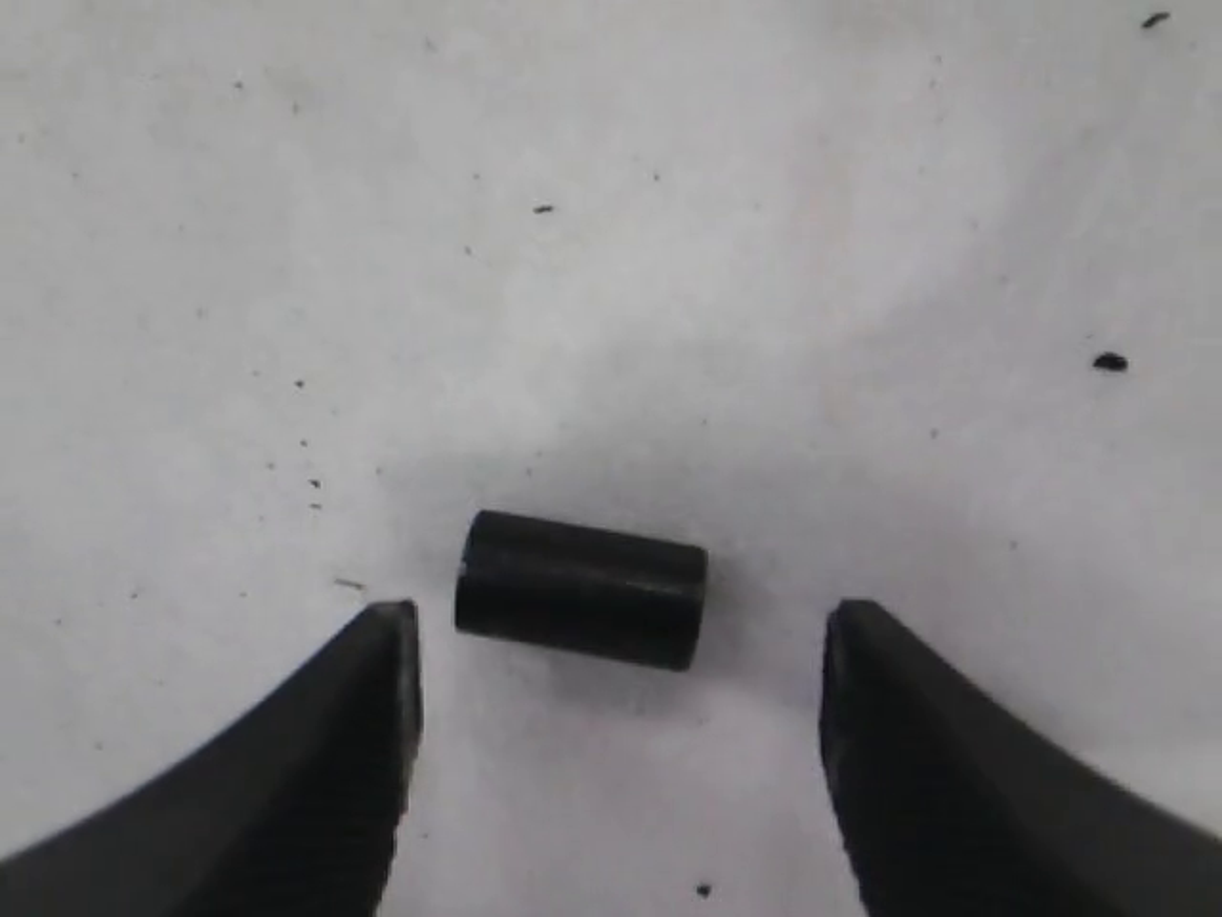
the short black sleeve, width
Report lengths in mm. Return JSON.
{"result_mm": 18}
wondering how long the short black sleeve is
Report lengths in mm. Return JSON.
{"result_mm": 35}
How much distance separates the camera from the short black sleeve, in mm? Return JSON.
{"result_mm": 133}
